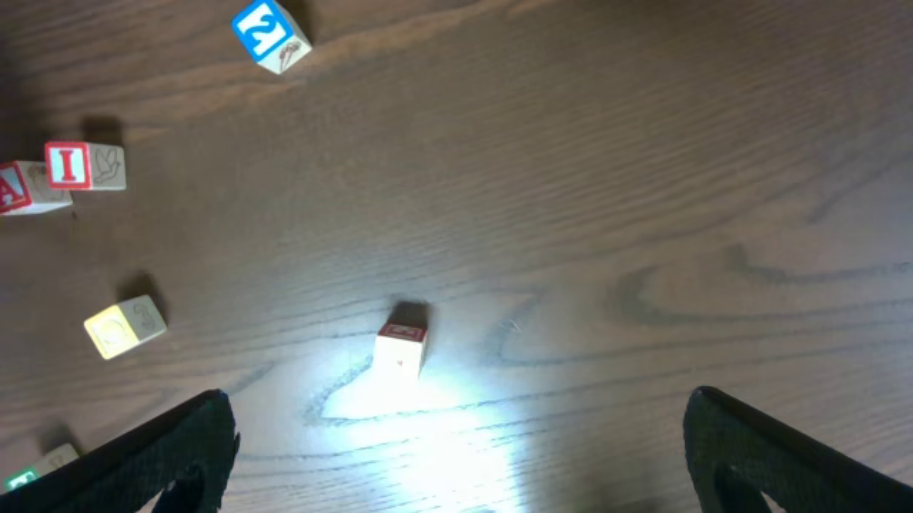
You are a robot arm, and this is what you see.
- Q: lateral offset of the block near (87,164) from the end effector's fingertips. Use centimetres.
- Looks like 23.5 cm to the left.
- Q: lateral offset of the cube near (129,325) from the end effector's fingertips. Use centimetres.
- Looks like 21.8 cm to the left.
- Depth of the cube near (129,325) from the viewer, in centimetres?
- Around 30.8 cm.
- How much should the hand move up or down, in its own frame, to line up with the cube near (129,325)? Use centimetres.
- It's 10.0 cm down in the gripper's frame.
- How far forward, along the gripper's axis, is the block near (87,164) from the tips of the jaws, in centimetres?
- 21.7 cm or so.
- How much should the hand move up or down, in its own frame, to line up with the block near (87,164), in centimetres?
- Jog 0.2 cm up.
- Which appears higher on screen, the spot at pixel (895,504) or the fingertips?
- In the picture, the fingertips appear higher than the spot at pixel (895,504).
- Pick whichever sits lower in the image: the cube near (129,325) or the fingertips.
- The fingertips are lower in the image.
